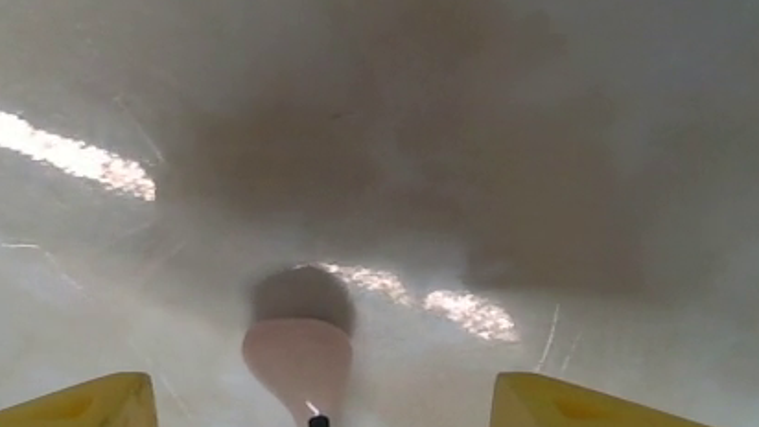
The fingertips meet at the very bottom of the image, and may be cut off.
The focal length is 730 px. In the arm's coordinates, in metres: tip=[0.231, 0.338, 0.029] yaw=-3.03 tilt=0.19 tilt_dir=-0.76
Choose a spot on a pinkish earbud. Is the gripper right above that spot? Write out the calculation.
Pinkish earbud: pixel (303, 370)
Spot straight below the gripper: (335, 340)
Gap right in the picture ≈ -0.004 m
Gap up in the picture ≈ -0.004 m
Picture right, in the arm's axes = (cos(yaw), sin(yaw)) = (cos(-3.03), sin(-3.03)) = (-0.994, -0.111)
Picture up, in the arm's axes = (-sin(yaw), cos(yaw)) = (0.111, -0.994)
Move = gap right * picture right + gap up * picture up = -0.004 * (-0.994, -0.111) + (-0.004) * (0.111, -0.994) = (0.004, 0.004) m
Target = tip + move = (0.231, 0.338) + (0.004, 0.004) = (0.235, 0.342) m
Length of the move = sqrt(0.004^2 + 0.004^2) = 0.006 m
Lined up (within 0.02 m)? 0.006 < 0.02, so yes
